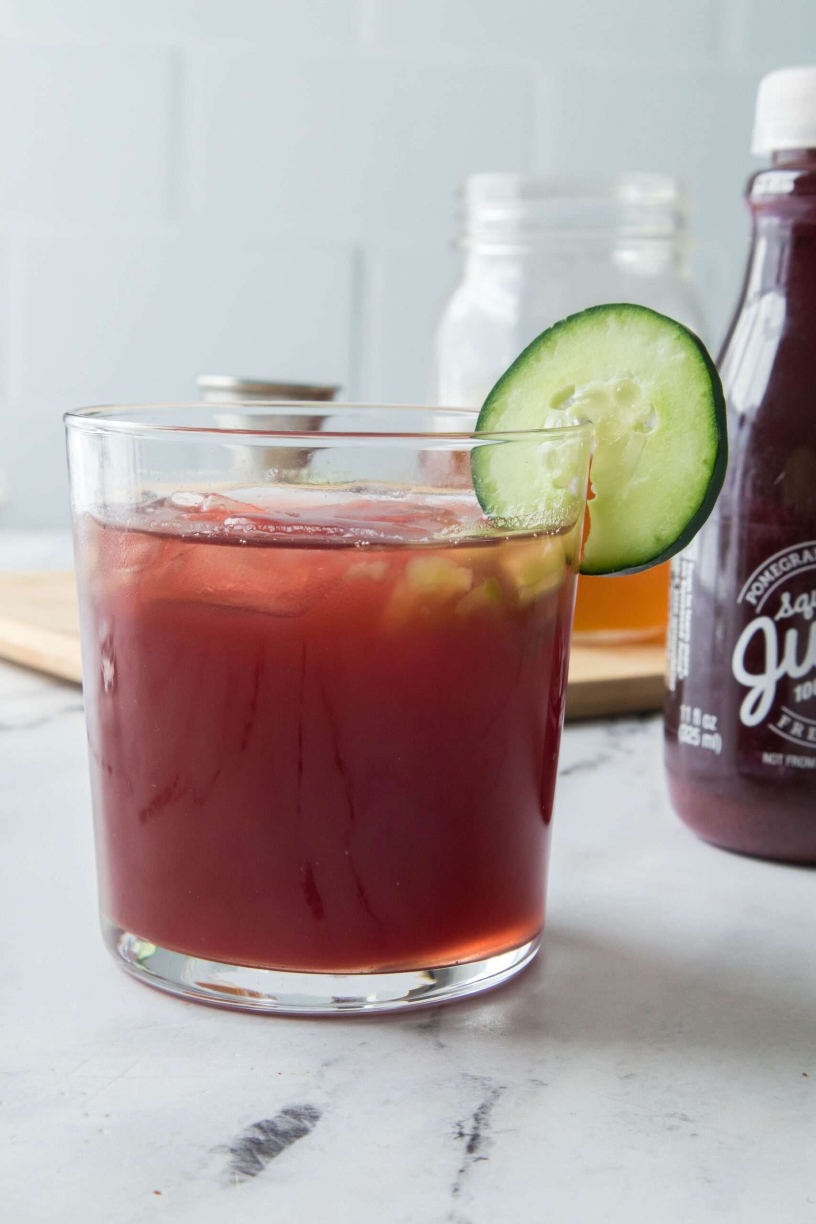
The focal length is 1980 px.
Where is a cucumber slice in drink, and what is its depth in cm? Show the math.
Pixel: (630, 433)
Edges: (589, 573), (630, 306)
Size in the image = sqrt((630 - 589)**2 + (573 - 306)**2) = 270 px
Real size ~ 4.6 cm
Depth = focal length * real size / size in the image = 1980 * 4.6 / 270 = 33.7 cm
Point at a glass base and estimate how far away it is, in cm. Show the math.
Pixel: (309, 984)
Edges: (110, 951), (528, 962)
Size in the image = sqrt((528 - 110)**2 + (962 - 951)**2) = 418 px
Real size ~ 6.8 cm
Depth = focal length * real size / size in the image = 1980 * 6.8 / 418 = 32.2 cm
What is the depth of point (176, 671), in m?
0.319
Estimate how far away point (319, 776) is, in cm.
31.3
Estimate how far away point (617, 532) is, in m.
0.345
